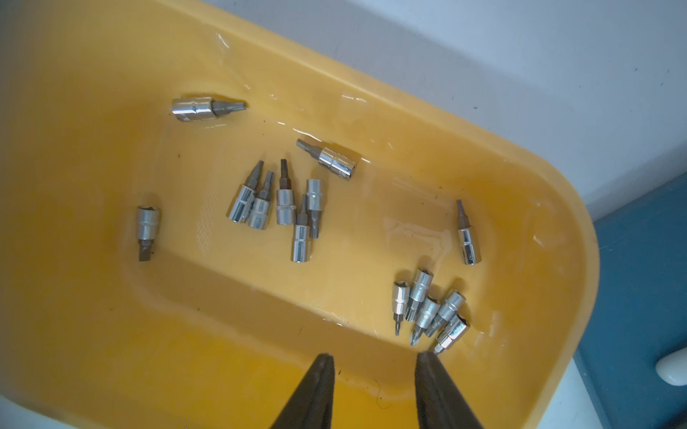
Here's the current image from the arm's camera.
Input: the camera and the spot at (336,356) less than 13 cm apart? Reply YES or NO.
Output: NO
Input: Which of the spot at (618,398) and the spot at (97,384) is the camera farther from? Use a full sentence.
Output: Measured from the camera, the farther of the spot at (618,398) and the spot at (97,384) is the spot at (618,398).
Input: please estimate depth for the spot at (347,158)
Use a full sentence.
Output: In camera coordinates, the spot at (347,158) has a depth of 15.1 cm.
